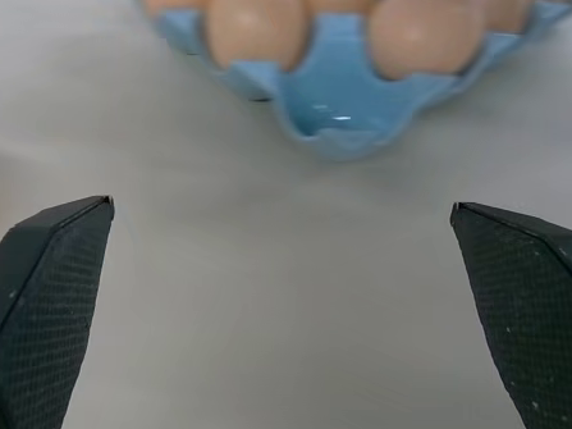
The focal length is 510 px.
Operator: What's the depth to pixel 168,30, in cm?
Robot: Roughly 19.2 centimeters.
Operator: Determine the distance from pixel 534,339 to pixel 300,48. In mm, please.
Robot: That's roughly 134 millimeters.
